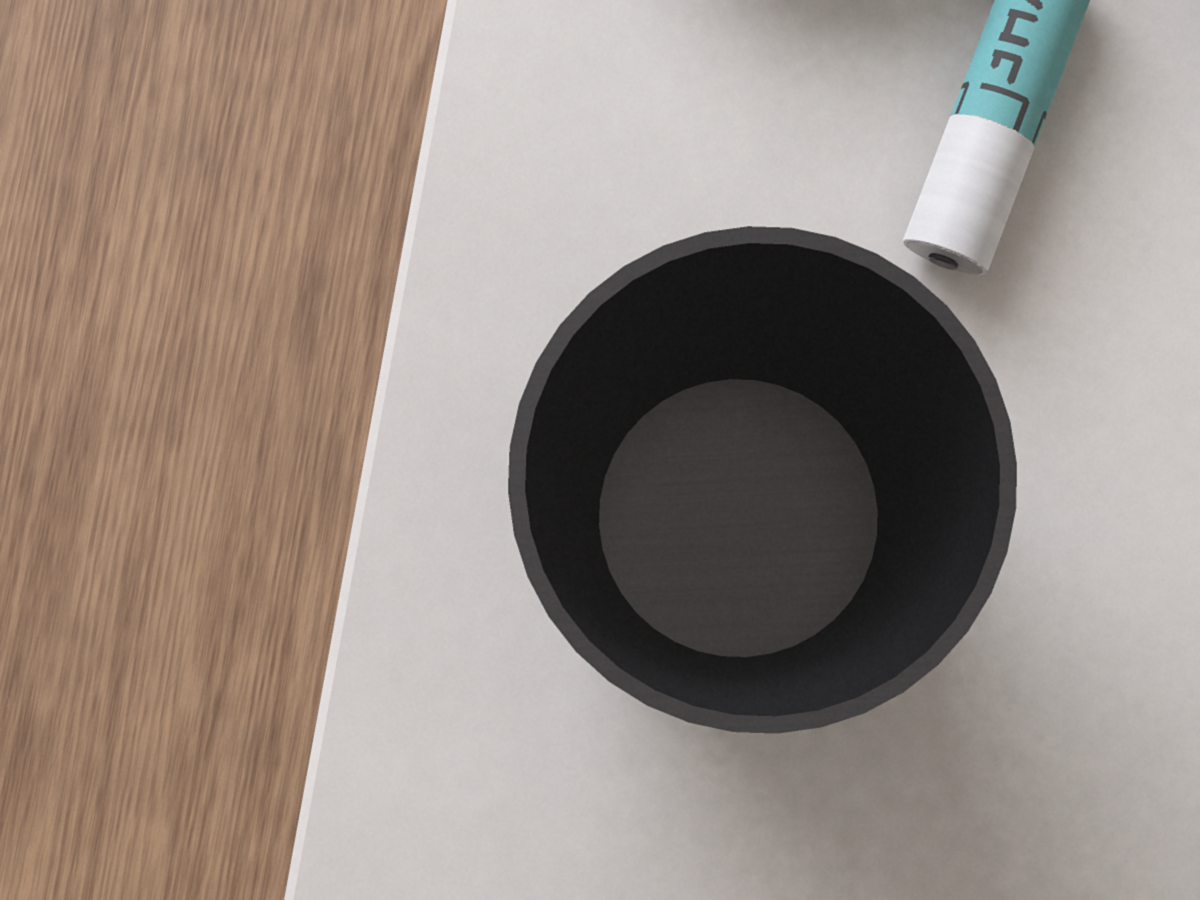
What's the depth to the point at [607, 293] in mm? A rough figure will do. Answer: The image puts the point at [607, 293] at a depth of 547mm.
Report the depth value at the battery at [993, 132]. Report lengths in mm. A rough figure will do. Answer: Looking through the camera, the battery at [993, 132] is about 624mm away.
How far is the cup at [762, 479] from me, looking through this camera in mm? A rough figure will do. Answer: The camera sees the cup at [762, 479] at a depth of 631mm.
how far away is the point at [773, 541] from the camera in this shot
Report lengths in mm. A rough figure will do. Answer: In this image, the depth of the point at [773, 541] is roughly 630mm.
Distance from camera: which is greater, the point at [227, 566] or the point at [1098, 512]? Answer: From the camera's viewpoint, the farther of the point at [227, 566] and the point at [1098, 512] is the point at [227, 566].
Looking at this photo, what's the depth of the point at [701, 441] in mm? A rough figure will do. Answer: The point at [701, 441] appears at a camera distance of 632mm.
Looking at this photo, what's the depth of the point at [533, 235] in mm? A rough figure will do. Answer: Seen from the camera, the point at [533, 235] lies at a depth of 640mm.
